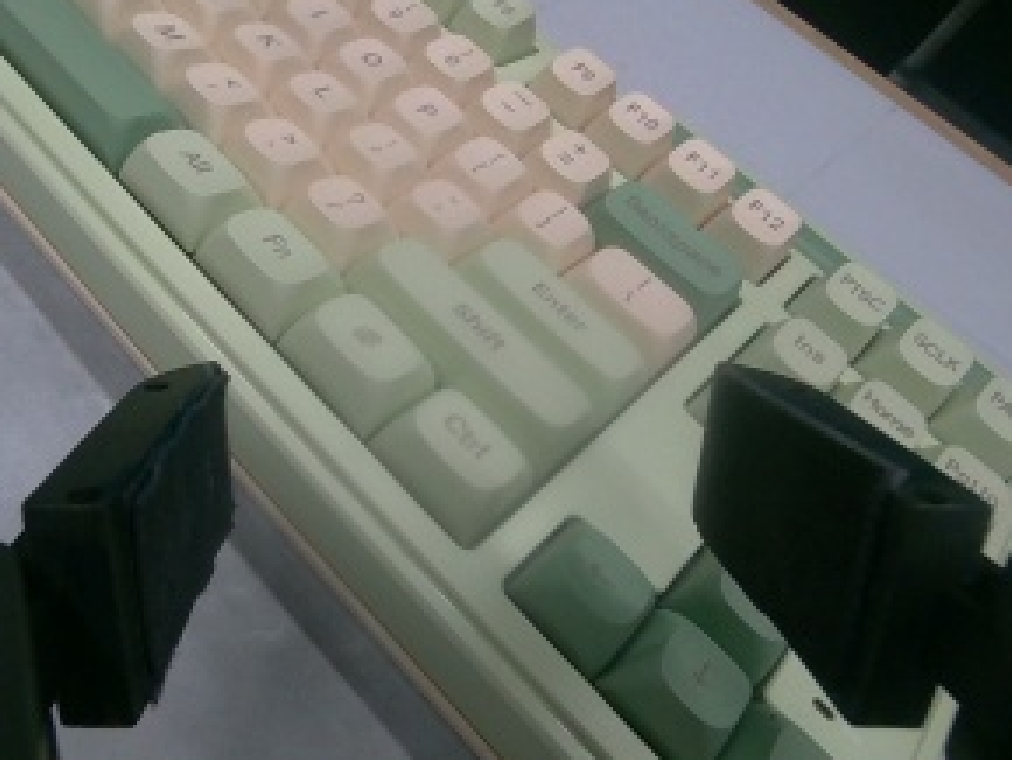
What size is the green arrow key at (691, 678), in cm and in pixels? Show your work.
True size ≈ 1.7 cm
Opposite edges: (642, 733), (720, 647)
Size in pixels = √((720 - 642)² + (733 - 647)²) = 116 px
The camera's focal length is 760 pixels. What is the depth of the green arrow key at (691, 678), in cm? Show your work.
Depth = focal length · true size / size in pixels = 760 · 1.7 / 116 = 11.1 cm
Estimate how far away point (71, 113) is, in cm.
14.4
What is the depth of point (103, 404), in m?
0.14
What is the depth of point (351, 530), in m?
0.12
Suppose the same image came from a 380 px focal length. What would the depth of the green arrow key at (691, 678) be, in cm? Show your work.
Depth = focal length · true size / size in pixels = 380 · 1.7 / 116 = 5.6 cm
